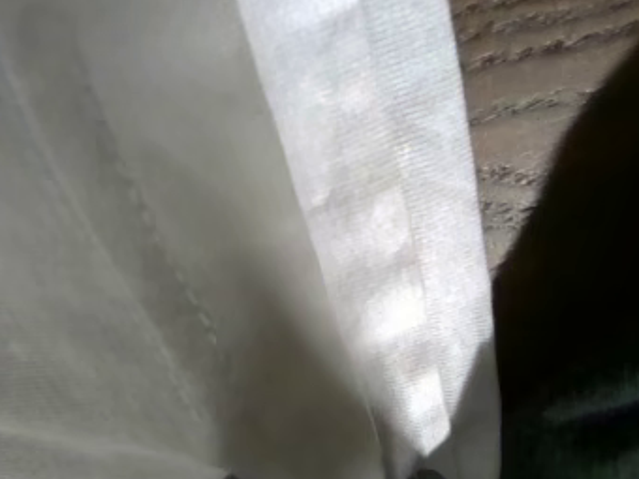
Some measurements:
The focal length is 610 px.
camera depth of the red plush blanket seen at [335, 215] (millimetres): No red plush blanket visible.
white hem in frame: Yes.
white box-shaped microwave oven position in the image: White box-shaped microwave oven not found.
